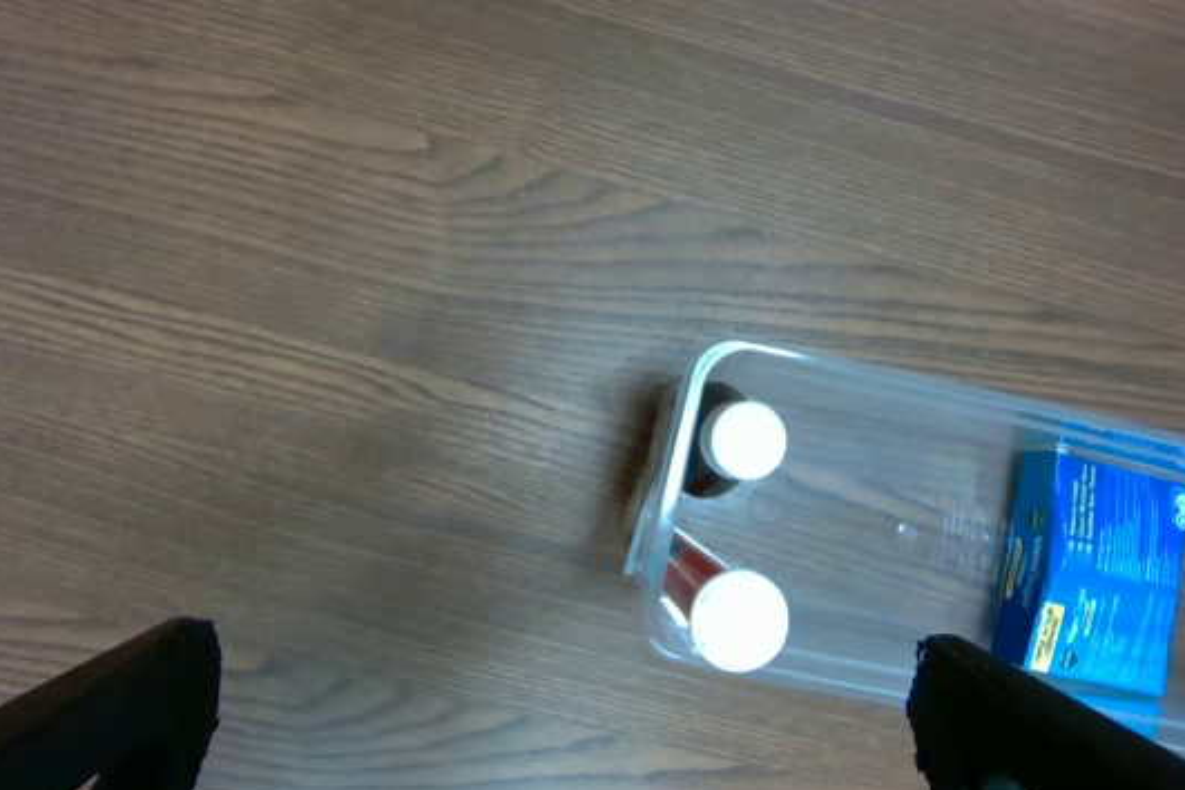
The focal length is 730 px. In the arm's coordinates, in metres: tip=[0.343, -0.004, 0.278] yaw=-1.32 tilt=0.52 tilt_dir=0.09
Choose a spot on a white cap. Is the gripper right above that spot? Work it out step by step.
White cap: at (742, 605)
Where the gripper would land: (507, 499)
Error right in the image ≈ 0.077 m
Error up in the image ≈ -0.025 m
Image right, in the arm's axes = (cos(yaw), sin(yaw)) = (cos(-1.32), sin(-1.32)) = (0.248, -0.969)
Image up, in the arm's axes = (-sin(yaw), cos(yaw)) = (0.969, 0.248)
Move = error right × image right + error up × image up = 0.077 × (0.248, -0.969) + (-0.025) × (0.969, 0.248) = (-0.005, -0.081) m
Target = tip + move = (0.343, -0.004) + (-0.005, -0.081) = (0.338, -0.085) m
Distance to move = √((-0.005)² + (-0.081)²) = 0.081 m
Lined up (within 0.02 m)? 0.081 ≥ 0.02, so no
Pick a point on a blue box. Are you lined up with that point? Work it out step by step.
Blue box: at (1103, 514)
Where the gripper would land: (507, 499)
Error right in the image ≈ 0.303 m
Error up in the image ≈ -0.003 m
Image right, in the arm's axes = (cos(yaw), sin(yaw)) = (cos(-1.32), sin(-1.32)) = (0.248, -0.969)
Image up, in the arm's axes = (-sin(yaw), cos(yaw)) = (0.969, 0.248)
Move = error right × image right + error up × image up = 0.303 × (0.248, -0.969) + (-0.003) × (0.969, 0.248) = (0.072, -0.294) m
Target = tip + move = (0.343, -0.004) + (0.072, -0.294) = (0.415, -0.298) m
Distance to move = √(0.072² + (-0.294)²) = 0.303 m
Lined up (within 0.02 m)? 0.303 ≥ 0.02, so no
